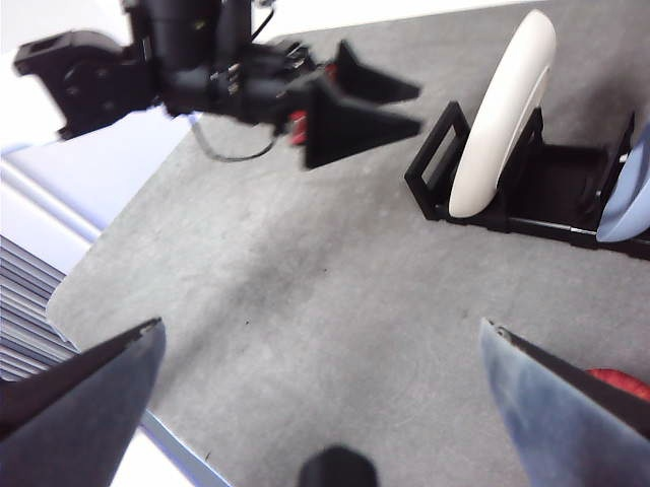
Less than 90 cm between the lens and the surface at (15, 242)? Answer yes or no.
no
